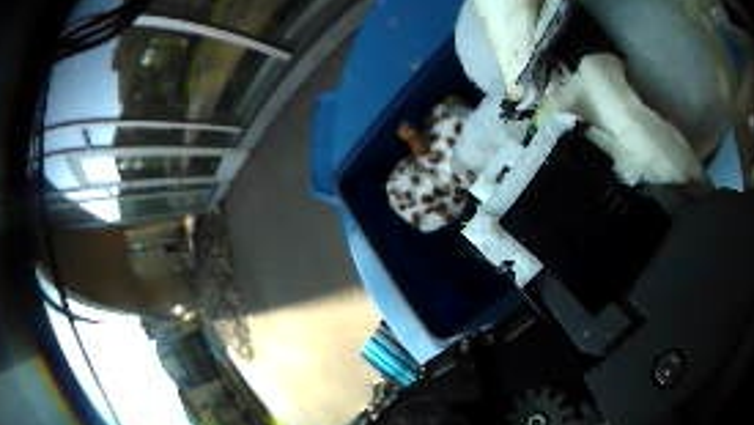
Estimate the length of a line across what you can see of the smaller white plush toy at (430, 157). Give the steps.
True span ≈ 12.3 cm
Endpoints: (430, 111), (430, 231)
Span in the image = 231 − 111 = 120 px
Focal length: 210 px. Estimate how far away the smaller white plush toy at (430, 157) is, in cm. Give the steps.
Depth = focal length × true span / span in the image = 210 × 12.3 / 120 = 21.5 cm
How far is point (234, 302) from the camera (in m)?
3.205
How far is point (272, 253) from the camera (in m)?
2.051
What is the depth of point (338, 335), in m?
1.605
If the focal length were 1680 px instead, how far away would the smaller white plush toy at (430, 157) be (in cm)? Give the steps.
Depth = focal length × true span / span in the image = 1680 × 12.3 / 120 = 172.2 cm
